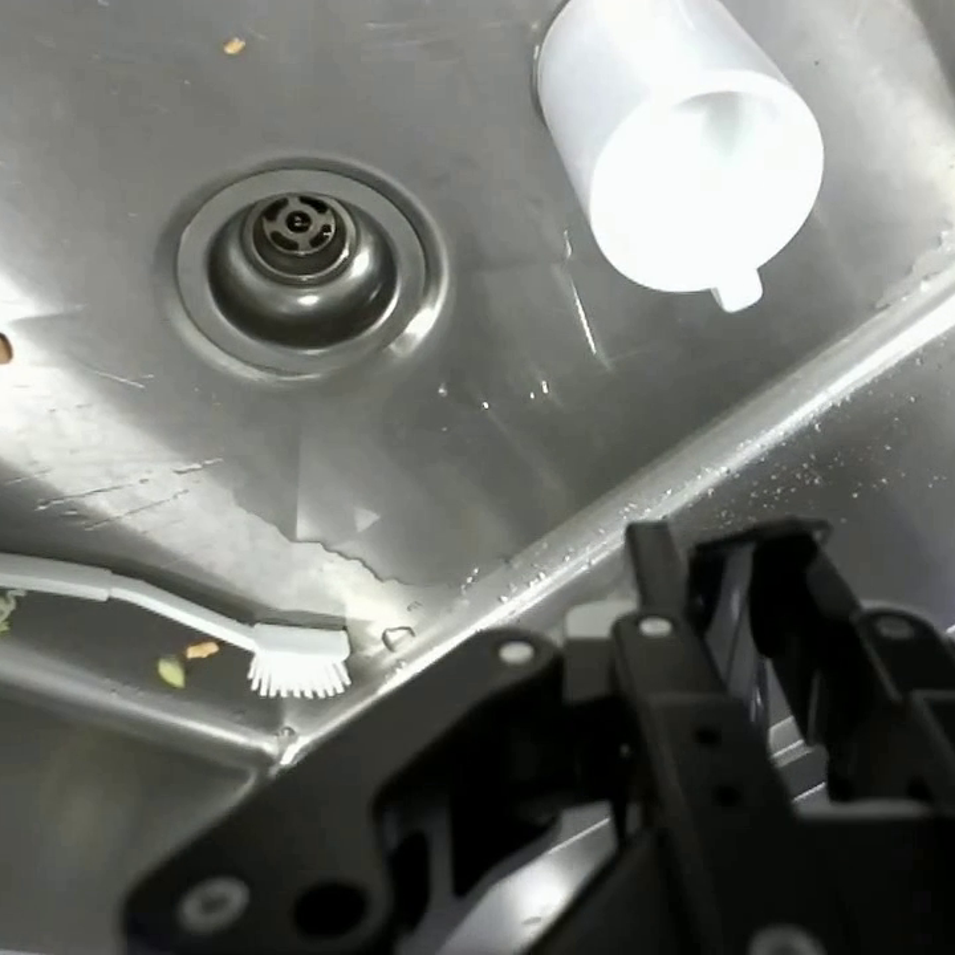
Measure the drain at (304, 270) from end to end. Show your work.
Actual span ≈ 11.7 cm
Edge pixels: (185, 309), (429, 230)
Span in the image = √((429 − 185)² + (309 − 230)²) = 256 px
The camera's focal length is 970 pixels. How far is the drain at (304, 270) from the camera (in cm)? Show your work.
Depth = focal length × actual span / span in the image = 970 × 11.7 / 256 = 44.3 cm
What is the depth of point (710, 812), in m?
0.086
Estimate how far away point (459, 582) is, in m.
0.618
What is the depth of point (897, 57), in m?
0.421
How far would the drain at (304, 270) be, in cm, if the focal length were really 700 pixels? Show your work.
Depth = focal length × actual span / span in the image = 700 × 11.7 / 256 = 32.0 cm
